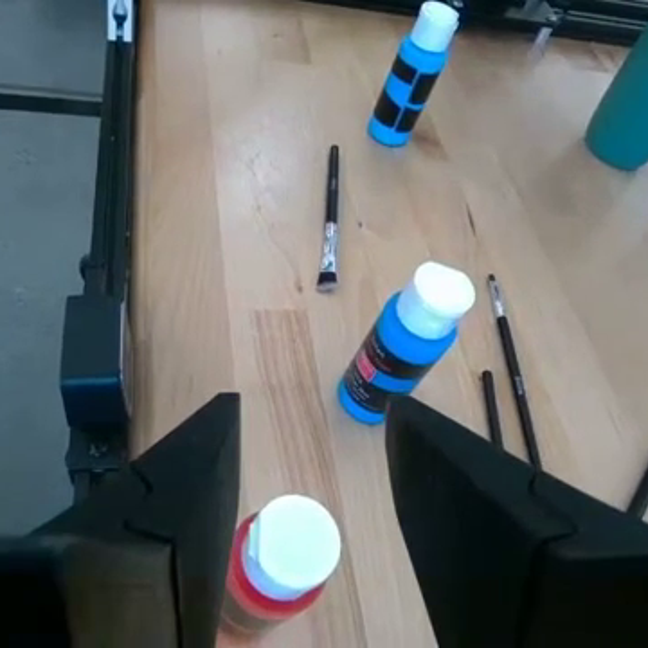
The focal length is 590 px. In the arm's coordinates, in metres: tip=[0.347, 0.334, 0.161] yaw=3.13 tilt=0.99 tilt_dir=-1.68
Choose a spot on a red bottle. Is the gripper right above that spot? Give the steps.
Red bottle: pixel (278, 560)
Where the gripper would land: (264, 533)
Offset right in the picture ≈ 0.004 m
Offset up in the picture ≈ -0.007 m
Picture right, in the arm's axes = (cos(yaw), sin(yaw)) = (cos(3.13), sin(3.13)) = (-1.000, 0.012)
Picture up, in the arm's axes = (-sin(yaw), cos(yaw)) = (-0.012, -1.000)
Move = offset right * picture right + offset up * picture up = 0.004 * (-1.000, 0.012) + (-0.007) * (-0.012, -1.000) = (-0.004, 0.007) m
New position = tip + move = (0.347, 0.334) + (-0.004, 0.007) = (0.343, 0.341) m
Distance to move = sqrt((-0.004)^2 + 0.007^2) = 0.008 m
Lined up (within 0.02 m)? 0.008 < 0.02, so yes
